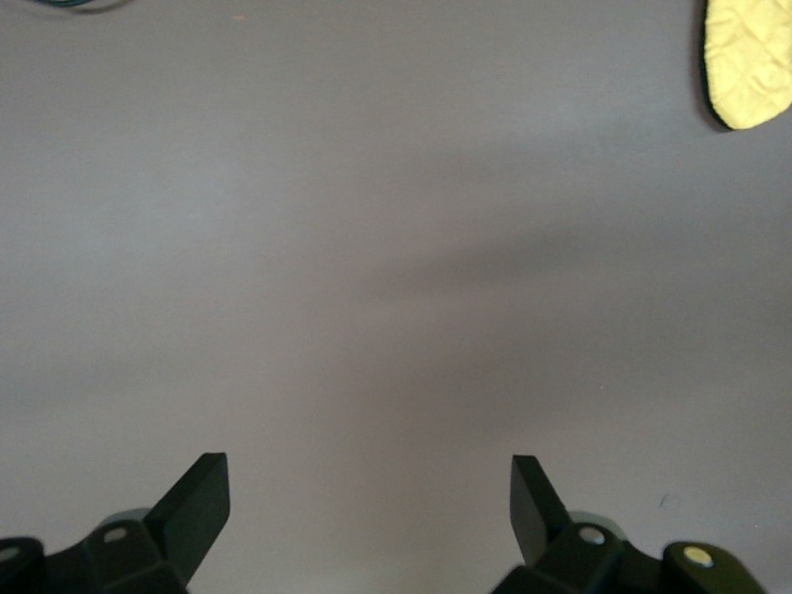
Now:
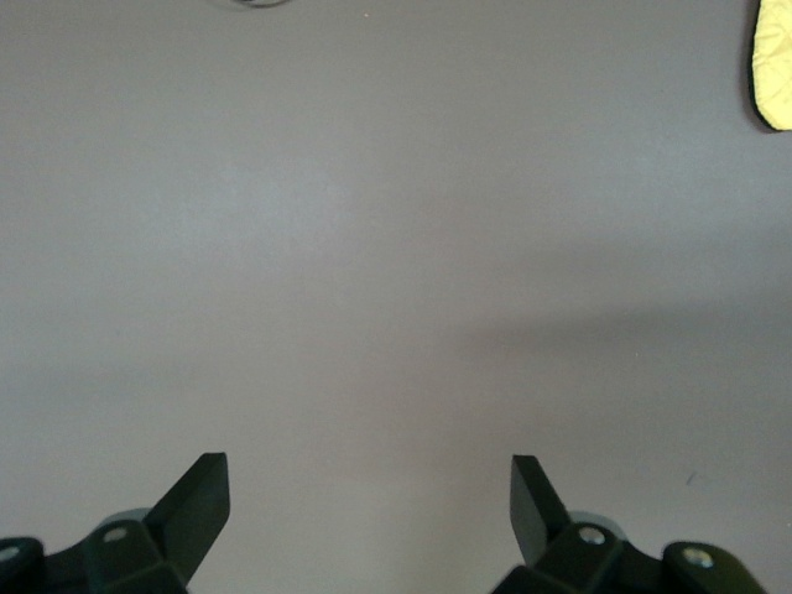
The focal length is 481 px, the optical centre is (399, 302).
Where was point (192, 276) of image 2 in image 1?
[63, 371]
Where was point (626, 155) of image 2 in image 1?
[576, 170]
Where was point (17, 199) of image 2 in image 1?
out of view
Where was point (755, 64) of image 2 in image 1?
[708, 56]
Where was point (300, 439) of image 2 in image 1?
[236, 535]
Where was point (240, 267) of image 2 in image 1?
[126, 353]
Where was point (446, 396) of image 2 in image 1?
[399, 462]
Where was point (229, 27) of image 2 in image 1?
[49, 41]
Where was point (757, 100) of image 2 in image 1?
[712, 98]
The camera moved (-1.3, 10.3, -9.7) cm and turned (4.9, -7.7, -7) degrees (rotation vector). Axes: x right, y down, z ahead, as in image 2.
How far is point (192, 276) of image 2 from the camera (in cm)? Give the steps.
In image 1: (63, 371)
Lens distortion: small
Corrected for the turn = (63, 371) rotated by (-4.9, 7.7, 7) degrees = (140, 371)
Shift in y = 371 - 276 = 95 px
Pixels from centre = 371 - 302 = 69 px
Depth = (focal length * move down - pixels from centre * move ahead) / shift = (481 * 10.3 - 69 * (-9.7)) / 95 = (4954.3 - (-669.3)) / 95 = 5623.6 / 95 = 59.2 cm
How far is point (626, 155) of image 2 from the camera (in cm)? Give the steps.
In image 1: (576, 170)
Lens distortion: small
Corrected for the turn = (576, 170) rotated by (-4.9, 7.7, 7) degrees = (663, 234)
Shift in y = 234 - 155 = 79 px
Pixels from centre = 234 - 302 = -68 px
Depth = (focal length * move down - pixels from centre * move ahead) / shift = (481 * 10.3 - (-68) * (-9.7)) / 79 = (4954.3 - 659.6) / 79 = 4294.7 / 79 = 54.4 cm
